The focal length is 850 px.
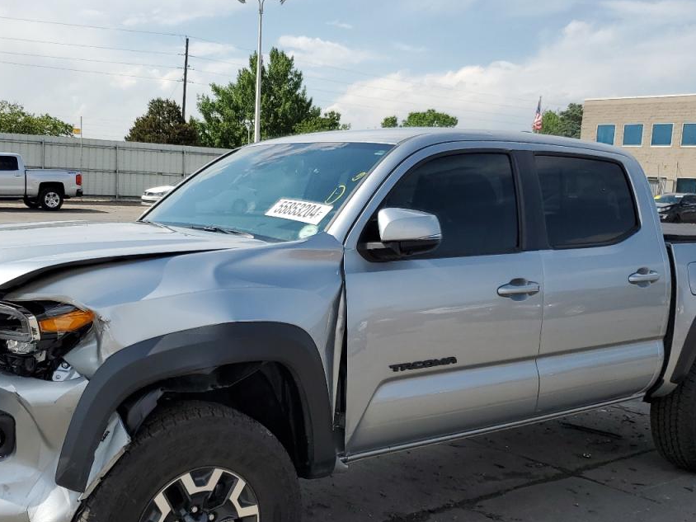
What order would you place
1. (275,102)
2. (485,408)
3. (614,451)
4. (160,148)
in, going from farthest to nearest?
(275,102) → (160,148) → (614,451) → (485,408)

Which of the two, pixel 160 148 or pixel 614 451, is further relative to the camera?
pixel 160 148

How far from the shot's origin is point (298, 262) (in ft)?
10.6

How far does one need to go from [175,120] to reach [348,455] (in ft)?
200

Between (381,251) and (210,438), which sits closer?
(210,438)

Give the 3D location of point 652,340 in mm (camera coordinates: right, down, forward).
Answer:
(1655, 434, 4668)

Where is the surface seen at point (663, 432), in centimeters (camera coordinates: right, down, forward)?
(188, 102, 508)

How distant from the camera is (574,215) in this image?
4.40 meters

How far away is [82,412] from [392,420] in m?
1.39

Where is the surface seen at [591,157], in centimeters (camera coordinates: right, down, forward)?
(130, -55, 464)

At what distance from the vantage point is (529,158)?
4.26 m

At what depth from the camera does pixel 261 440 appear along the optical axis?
2.98m

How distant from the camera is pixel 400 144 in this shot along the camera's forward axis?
149 inches

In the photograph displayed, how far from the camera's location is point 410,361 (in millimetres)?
3507

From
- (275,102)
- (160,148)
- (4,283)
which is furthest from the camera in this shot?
(275,102)

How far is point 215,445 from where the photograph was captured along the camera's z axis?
2863 mm

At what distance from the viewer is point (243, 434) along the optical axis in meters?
2.93

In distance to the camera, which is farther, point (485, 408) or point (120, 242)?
point (485, 408)

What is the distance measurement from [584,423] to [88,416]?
4540 mm

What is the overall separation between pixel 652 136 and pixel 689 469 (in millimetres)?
62303

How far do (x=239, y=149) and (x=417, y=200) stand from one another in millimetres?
1422

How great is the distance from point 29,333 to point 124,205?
102 ft

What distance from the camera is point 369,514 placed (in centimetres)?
429
